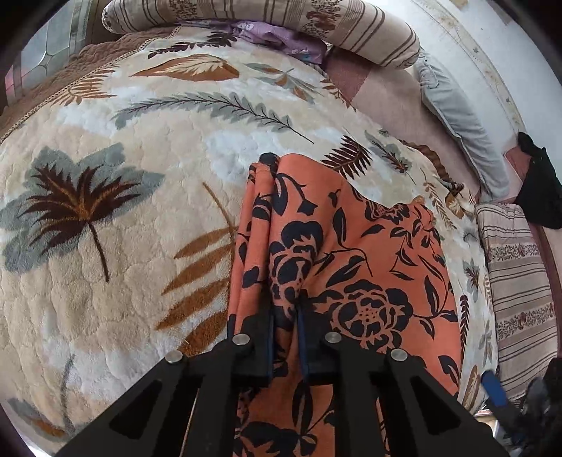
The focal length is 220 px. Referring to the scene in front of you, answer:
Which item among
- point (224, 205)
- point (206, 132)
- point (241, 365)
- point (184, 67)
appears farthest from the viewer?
point (184, 67)

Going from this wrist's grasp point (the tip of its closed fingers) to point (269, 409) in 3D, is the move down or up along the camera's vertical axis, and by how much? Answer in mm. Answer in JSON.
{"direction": "down", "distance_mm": 44}

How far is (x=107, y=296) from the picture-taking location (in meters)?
0.095

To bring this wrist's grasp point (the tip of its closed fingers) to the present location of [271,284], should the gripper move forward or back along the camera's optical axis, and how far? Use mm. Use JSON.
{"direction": "back", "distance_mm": 24}

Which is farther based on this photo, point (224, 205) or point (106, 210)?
point (224, 205)

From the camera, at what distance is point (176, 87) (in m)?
0.204

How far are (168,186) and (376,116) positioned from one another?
0.554 m

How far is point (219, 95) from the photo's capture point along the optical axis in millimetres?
225

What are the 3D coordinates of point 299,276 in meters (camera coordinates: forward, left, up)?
(0.108, -0.010, -0.017)

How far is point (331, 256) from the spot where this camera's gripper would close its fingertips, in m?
0.042

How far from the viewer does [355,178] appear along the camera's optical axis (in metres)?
0.280

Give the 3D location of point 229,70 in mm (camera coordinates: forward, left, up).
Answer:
(261, 82, 278)

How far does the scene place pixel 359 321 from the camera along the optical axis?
0.392 feet

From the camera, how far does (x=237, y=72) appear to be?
270 millimetres

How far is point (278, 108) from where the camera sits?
26.9 centimetres

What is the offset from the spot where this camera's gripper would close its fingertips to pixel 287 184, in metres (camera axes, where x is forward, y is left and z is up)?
(0.005, -0.005, 0.072)

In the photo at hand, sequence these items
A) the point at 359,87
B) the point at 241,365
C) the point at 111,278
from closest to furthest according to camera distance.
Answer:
the point at 241,365 → the point at 111,278 → the point at 359,87

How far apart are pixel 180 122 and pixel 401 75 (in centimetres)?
57.6

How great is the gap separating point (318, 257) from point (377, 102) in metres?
0.542

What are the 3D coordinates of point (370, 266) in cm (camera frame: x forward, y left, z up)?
(14.3, -6.4, -1.8)

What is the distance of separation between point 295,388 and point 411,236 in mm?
173

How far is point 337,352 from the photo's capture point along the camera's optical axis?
7.1cm

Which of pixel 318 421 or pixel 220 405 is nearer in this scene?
pixel 220 405

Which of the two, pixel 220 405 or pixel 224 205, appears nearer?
pixel 220 405

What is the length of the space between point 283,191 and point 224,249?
5.7 cm

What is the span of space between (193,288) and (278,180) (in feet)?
0.285

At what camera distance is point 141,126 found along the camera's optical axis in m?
0.157
